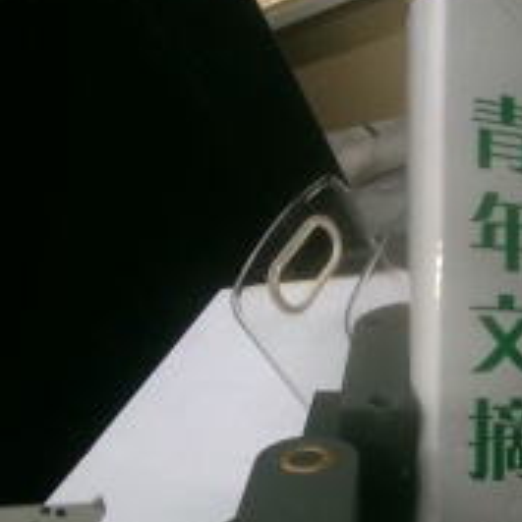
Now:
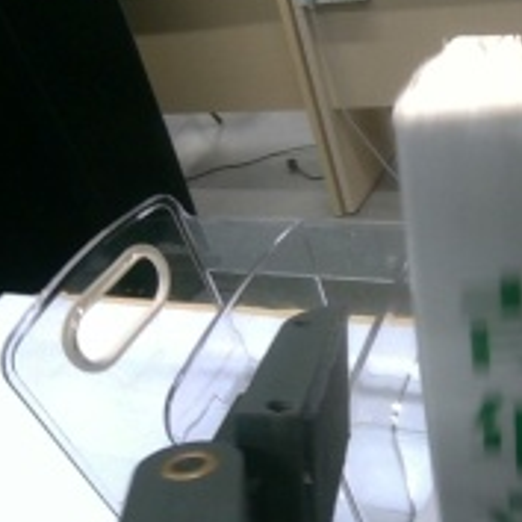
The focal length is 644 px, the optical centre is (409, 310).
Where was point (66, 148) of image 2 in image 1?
[249, 178]
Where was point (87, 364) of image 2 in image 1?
[289, 308]
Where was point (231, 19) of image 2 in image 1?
[371, 34]
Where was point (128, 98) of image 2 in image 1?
[293, 124]
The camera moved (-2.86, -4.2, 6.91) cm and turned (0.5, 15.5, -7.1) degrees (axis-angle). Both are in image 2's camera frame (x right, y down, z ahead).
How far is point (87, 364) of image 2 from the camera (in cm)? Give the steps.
Same point in image 1: (289, 308)
Lens distortion: small
Without the rotation = (289, 308) rotated by (-0.5, -15.5, 7.1) degrees = (96, 286)
Parallax in y = 286 − 364 = -78 px
Pixels from centre = 286 − 310 = -24 px
Depth = (focal length × move down − pixels from centre × move ahead) / parallax = (644 × (-4.2) − (-24) × 6.91) / (-78) = (-2704.8 − (-165.84)) / (-78) = -2538.96 / (-78) = 32.6 cm
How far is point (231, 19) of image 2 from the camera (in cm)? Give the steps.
Same point in image 1: (371, 34)
Lens distortion: small
Without the rotation = (371, 34) rotated by (-0.5, -15.5, 7.1) degrees = (227, 14)
Parallax in y = 14 − 19 = -5 px, too small to triangulate
Depth ≈ 158.6 cm
